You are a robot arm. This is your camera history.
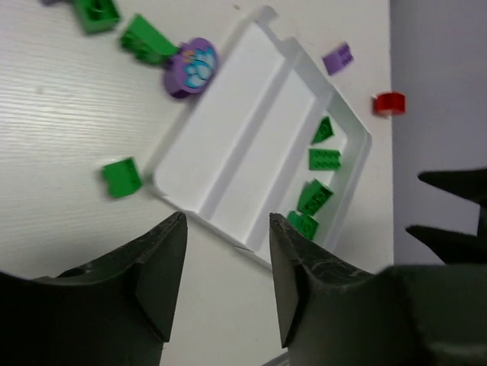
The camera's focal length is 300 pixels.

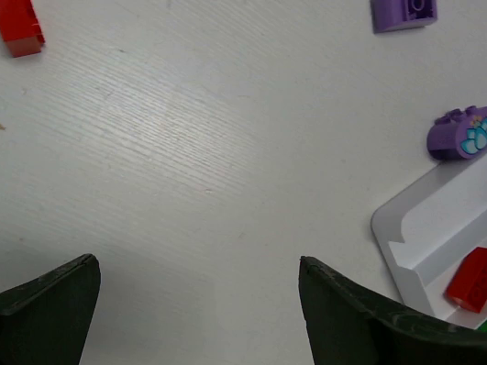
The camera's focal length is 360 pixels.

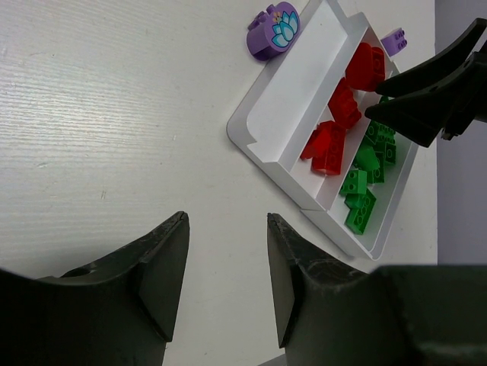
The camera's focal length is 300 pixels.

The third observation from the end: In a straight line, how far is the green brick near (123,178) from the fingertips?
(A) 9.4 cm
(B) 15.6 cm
B
